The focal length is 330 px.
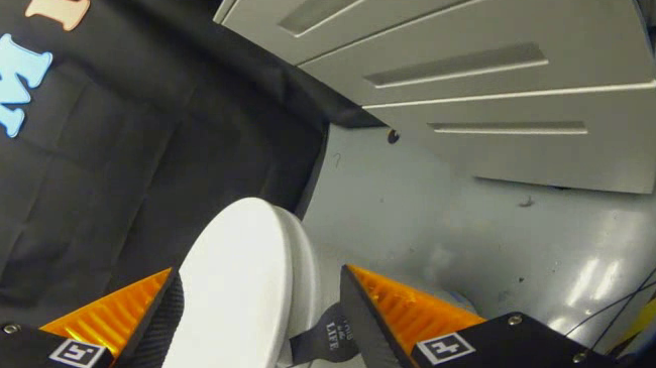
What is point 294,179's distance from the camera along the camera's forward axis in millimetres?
1135

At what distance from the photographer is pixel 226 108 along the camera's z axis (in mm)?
1043

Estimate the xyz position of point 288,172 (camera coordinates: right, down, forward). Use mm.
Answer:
(-135, -43, 1128)

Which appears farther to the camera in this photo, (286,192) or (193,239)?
(286,192)

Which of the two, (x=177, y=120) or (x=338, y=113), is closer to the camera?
(x=177, y=120)

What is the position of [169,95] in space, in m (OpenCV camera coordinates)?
(-0.517, -0.326, 0.955)

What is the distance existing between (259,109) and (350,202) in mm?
495

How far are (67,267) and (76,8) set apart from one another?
1.06 meters

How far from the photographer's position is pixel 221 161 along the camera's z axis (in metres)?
1.03

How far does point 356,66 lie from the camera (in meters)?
0.31

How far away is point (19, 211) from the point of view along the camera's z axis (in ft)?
2.36

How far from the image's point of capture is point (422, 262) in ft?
2.13

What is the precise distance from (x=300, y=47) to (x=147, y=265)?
907mm

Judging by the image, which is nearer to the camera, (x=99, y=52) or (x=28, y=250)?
(x=28, y=250)

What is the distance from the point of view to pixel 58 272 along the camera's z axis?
0.76m

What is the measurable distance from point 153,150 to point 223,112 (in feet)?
0.91

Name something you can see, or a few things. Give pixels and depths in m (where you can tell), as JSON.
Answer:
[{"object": "small dark strap", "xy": [321, 343]}, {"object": "glossy grey floor", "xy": [520, 244], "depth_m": 0.491}, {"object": "square black-and-white marker tag", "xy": [445, 349]}, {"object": "toilet lid", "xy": [226, 324]}]

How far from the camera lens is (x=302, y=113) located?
1170mm
